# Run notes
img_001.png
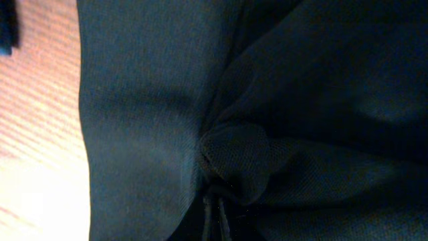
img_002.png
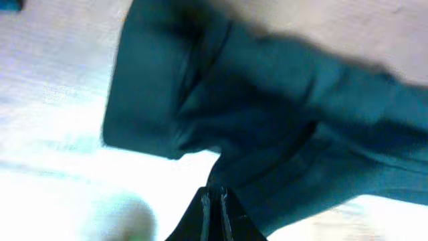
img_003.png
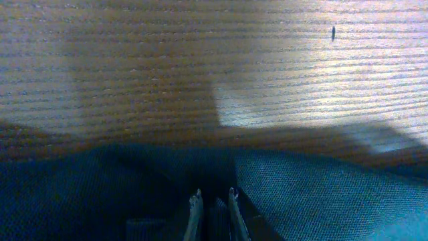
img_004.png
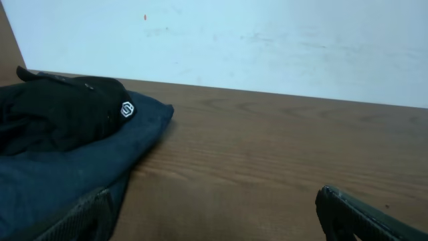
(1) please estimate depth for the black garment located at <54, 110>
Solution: approx. 23.0 cm
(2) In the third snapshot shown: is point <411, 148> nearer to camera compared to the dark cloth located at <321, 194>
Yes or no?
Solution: no
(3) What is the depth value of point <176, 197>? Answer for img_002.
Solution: approx. 25.0 cm
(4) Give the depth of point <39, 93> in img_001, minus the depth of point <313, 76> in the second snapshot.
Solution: -12.0 cm
